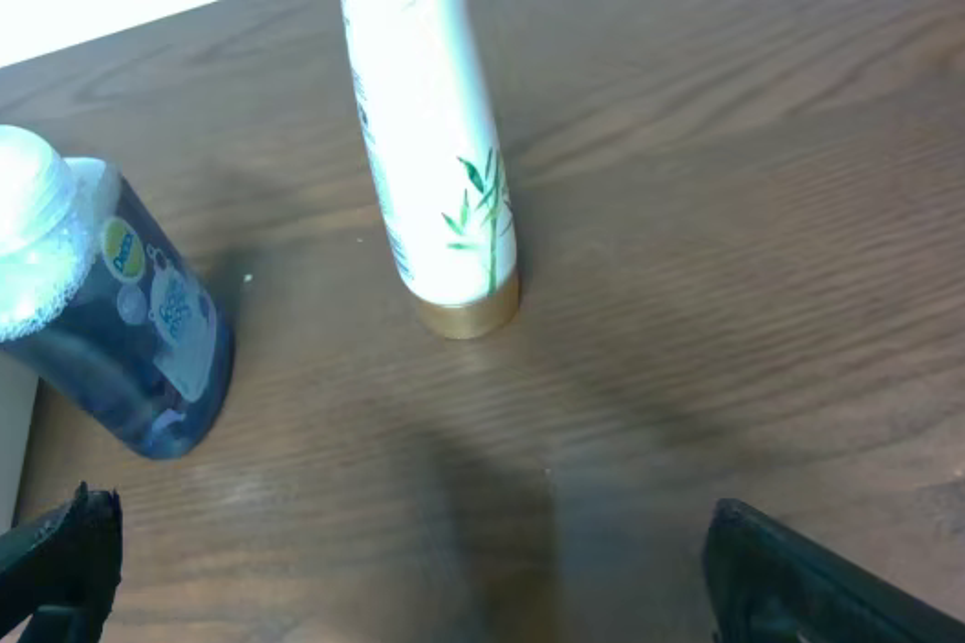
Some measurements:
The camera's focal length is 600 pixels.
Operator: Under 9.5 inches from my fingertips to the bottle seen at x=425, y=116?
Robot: yes
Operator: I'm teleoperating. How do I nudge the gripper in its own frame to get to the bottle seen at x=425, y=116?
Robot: 0.2 inches right / 2.2 inches up / 4.3 inches forward
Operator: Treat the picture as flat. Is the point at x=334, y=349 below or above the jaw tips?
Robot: above
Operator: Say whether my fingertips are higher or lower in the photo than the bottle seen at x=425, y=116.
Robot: lower
